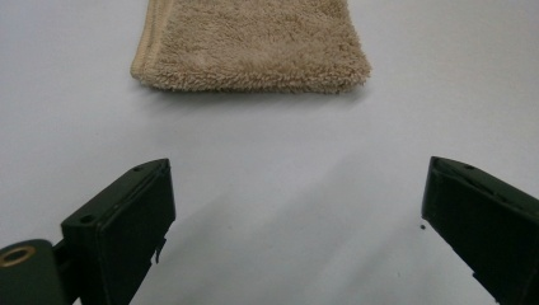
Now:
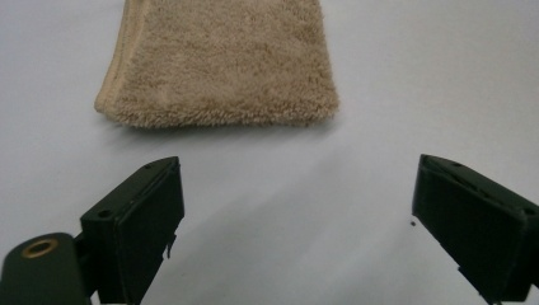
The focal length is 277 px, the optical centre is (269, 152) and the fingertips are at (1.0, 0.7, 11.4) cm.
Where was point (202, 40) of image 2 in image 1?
[233, 12]
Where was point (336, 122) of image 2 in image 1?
[366, 90]
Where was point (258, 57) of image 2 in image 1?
[289, 28]
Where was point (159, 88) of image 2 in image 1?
[195, 53]
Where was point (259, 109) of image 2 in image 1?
[296, 73]
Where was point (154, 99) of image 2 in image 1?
[193, 61]
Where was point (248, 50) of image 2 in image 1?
[278, 21]
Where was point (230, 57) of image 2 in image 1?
[262, 27]
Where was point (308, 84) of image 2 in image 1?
[339, 51]
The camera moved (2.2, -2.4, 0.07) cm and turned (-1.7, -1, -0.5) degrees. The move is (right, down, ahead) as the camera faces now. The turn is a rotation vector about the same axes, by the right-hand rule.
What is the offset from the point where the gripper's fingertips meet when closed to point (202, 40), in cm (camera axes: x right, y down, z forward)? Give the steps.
Same point in image 1: (233, 12)
Lens distortion: small
Corrected for the turn = (233, 12) rotated by (1.7, 1, 0.5) degrees = (239, 2)
Disparity in y = 2 − 40 = -38 px
Pixels from centre = 2 − 152 = -150 px
Depth = (focal length × move down − pixels from centre × move ahead) ÷ disparity = (277 × (-2.4) − (-150) × 0.07) ÷ (-38) = (-664.8 − (-10.5)) ÷ (-38) = -654.3 ÷ (-38) = 17.2 cm
Right of the camera ≈ -4.2 cm
Down from the camera ≈ -7.1 cm
Offset = (right, down, depth) − fingertips = (-4.2, -7.1, 17.2) − (1.0, 0.7, 11.4) = (-5.2, -7.8, 5.8) cm
Between the fingers? no
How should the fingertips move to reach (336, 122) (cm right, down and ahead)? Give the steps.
Same point in image 1: (366, 90)
Lens distortion: small
Corrected for the turn = (366, 90) rotated by (1.7, 1, 0.5) degrees = (373, 82)
Disparity in y = 82 − 122 = -40 px
Pixels from centre = 82 − 152 = -70 px
Depth = (focal length × move down − pixels from centre × move ahead) ÷ disparity = (277 × (-2.4) − (-70) × 0.07) ÷ (-40) = (-664.8 − (-4.9)) ÷ (-40) = -659.9 ÷ (-40) = 16.5 cm
Right of the camera = (x − centre x) × depth ÷ focal length = (336 − 269) × 16.5 ÷ 277 = 4.0 cm
Down from the camera = (y − centre y) × depth ÷ focal length = (122 − 152) × 16.5 ÷ 277 = -1.8 cm
Offset = (right, down, depth) − fingertips = (4.0, -1.8, 16.5) − (1.0, 0.7, 11.4) = (3.0, -2.5, 5.1) cm
Between the fingers? no
